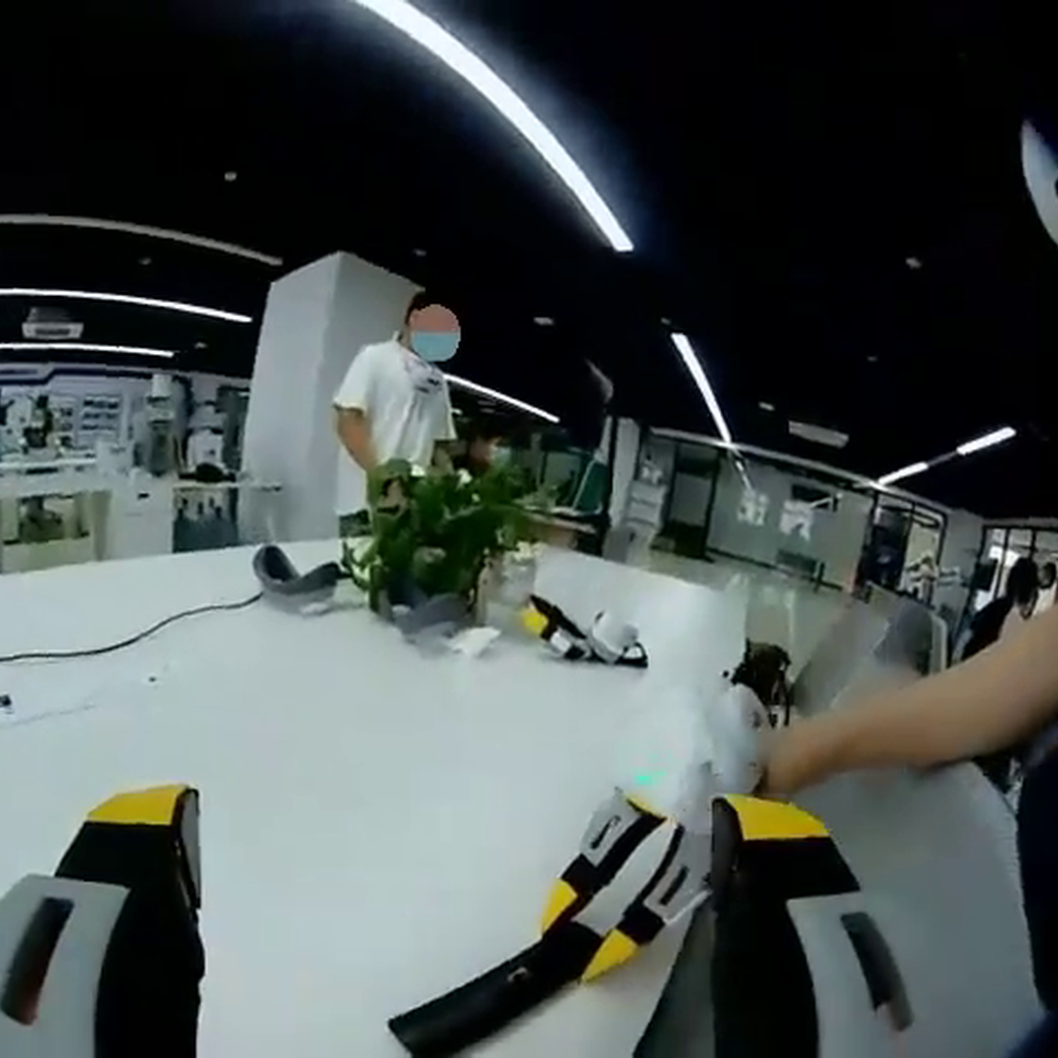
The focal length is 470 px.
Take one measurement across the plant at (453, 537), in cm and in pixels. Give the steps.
Actual size ≈ 26.7 cm
Edges: (372, 533), (520, 542)
Size in pixels = √((520 - 372)² + (542 - 533)²) = 148 px
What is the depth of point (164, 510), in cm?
224.1
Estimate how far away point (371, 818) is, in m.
0.34
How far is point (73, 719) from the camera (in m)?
0.34
